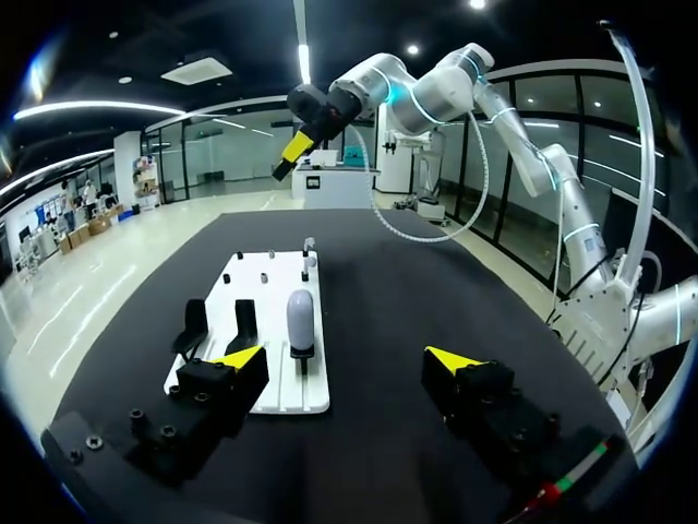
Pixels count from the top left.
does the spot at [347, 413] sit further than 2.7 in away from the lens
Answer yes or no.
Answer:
yes
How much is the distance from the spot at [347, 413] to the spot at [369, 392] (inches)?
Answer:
1.1 in
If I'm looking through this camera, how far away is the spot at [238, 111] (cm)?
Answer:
380.2 cm
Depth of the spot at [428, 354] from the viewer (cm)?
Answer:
10.6 cm
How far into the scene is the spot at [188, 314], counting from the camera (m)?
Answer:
0.195 m
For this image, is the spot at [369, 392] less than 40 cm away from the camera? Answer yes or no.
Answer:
yes
